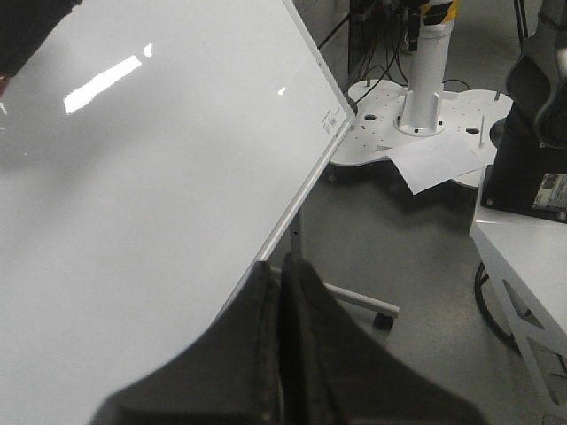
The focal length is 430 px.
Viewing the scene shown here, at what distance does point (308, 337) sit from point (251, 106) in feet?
1.832

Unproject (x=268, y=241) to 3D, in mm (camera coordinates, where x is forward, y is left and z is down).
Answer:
(599, 21, 67)

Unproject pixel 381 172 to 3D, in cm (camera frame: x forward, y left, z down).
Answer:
(206.4, -46.1, -9.8)

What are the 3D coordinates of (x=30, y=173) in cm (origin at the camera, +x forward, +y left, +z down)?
(38.1, 22.0, -1.7)

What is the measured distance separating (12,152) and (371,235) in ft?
4.925

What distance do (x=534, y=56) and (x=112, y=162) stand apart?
429 millimetres

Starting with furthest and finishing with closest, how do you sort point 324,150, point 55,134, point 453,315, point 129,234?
point 453,315, point 324,150, point 129,234, point 55,134

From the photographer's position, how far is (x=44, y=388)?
360mm

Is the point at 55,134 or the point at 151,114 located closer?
the point at 55,134

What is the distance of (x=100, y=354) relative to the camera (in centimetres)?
39.9

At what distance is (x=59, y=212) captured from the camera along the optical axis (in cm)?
39.4

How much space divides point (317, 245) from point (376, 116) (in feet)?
2.911

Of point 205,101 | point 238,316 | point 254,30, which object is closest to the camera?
point 238,316

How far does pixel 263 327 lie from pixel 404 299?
4.933ft

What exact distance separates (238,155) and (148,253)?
18.8 cm

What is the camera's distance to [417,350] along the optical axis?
1340 millimetres

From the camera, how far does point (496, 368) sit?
1281 mm

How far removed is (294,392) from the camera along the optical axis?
0.083m

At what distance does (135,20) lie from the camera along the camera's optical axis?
0.489 metres

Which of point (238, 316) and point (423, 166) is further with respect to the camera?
point (423, 166)

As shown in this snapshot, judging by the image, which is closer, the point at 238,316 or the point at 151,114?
the point at 238,316

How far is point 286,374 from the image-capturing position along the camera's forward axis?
9.7cm

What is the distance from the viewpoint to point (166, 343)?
0.451m
